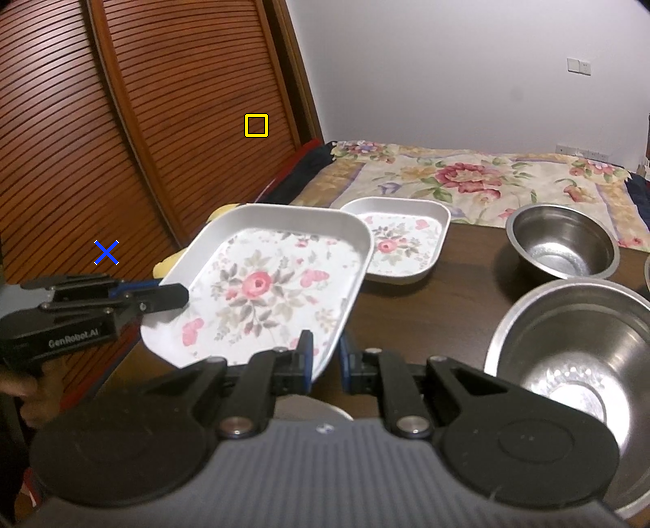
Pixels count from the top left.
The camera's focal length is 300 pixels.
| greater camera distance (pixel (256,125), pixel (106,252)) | pixel (256,125) |
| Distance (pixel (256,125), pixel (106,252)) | 730 millimetres |
